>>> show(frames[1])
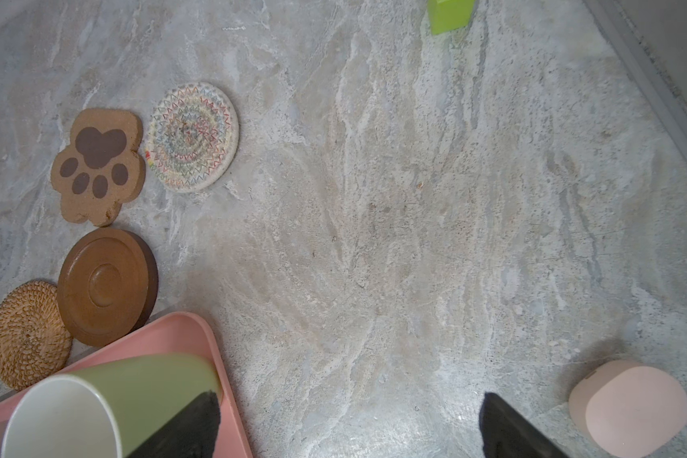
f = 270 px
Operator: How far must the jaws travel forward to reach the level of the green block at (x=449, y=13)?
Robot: About 0.220 m.
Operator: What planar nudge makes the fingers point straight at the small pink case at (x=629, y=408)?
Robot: Approximately 0.179 m right and 0.070 m down.
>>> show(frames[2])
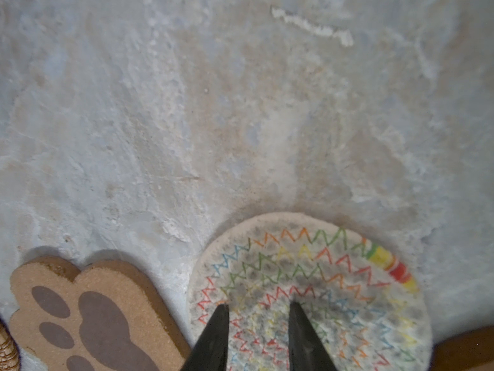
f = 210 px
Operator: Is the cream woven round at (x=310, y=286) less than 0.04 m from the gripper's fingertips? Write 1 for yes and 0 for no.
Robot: 1
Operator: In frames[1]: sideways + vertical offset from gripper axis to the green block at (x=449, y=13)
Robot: Needs 0.084 m right and 0.152 m up to point at the green block at (x=449, y=13).
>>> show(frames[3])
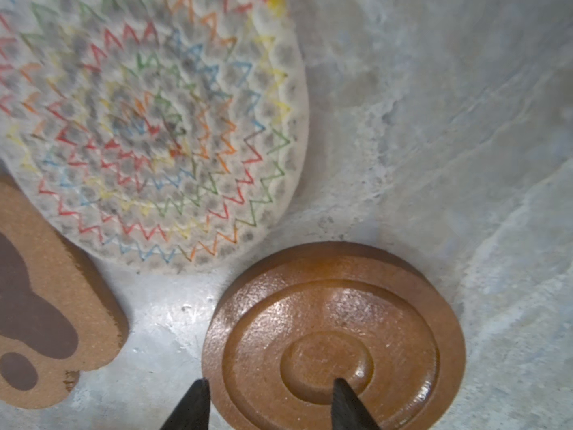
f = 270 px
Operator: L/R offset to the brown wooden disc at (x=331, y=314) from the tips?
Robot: Just about 0.025 m right.
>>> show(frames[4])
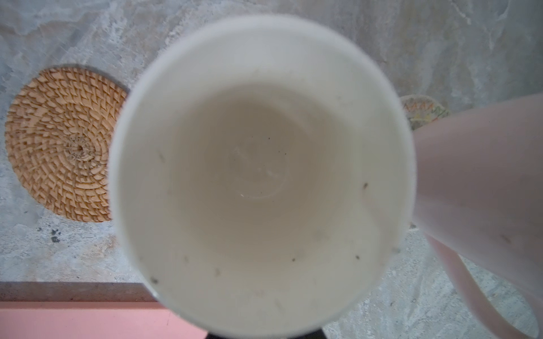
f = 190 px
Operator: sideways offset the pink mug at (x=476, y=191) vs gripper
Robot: Roughly 0.086 m right.
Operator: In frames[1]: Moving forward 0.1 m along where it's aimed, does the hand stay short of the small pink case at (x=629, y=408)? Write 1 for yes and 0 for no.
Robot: 0
